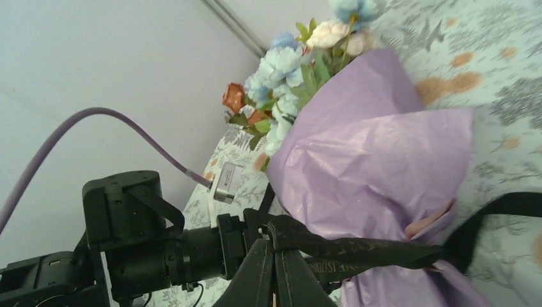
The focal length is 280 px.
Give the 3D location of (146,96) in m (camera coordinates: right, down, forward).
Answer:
(-0.282, -0.132, 0.610)

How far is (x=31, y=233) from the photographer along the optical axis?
48.7cm

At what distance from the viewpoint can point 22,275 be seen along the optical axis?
228 millimetres

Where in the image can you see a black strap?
[378, 251]

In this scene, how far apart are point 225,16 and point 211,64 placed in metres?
0.135

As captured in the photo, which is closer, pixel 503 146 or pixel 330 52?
pixel 503 146

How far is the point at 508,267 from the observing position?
21.6 centimetres

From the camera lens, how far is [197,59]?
0.688 metres

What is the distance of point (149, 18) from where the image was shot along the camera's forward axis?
24.15 inches

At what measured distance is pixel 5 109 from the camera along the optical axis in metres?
0.463

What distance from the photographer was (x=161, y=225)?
27.5 centimetres

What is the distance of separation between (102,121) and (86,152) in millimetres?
69

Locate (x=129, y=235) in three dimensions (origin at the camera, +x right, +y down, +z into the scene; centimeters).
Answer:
(-13.3, 7.4, 25.5)

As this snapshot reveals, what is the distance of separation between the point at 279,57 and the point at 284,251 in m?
0.307

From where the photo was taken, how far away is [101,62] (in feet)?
1.816

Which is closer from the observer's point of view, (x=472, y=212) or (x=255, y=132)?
(x=472, y=212)

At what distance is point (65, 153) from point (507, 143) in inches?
26.35

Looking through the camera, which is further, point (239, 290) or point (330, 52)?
point (330, 52)
